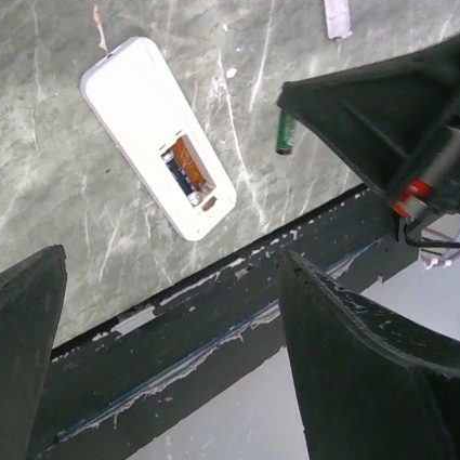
Query: How far should you strafe to line up with the battery at (185, 184)?
Result: Right by 0.3 centimetres
Query: How far back from the lens is the battery at (185, 184)?
Result: About 28.9 centimetres
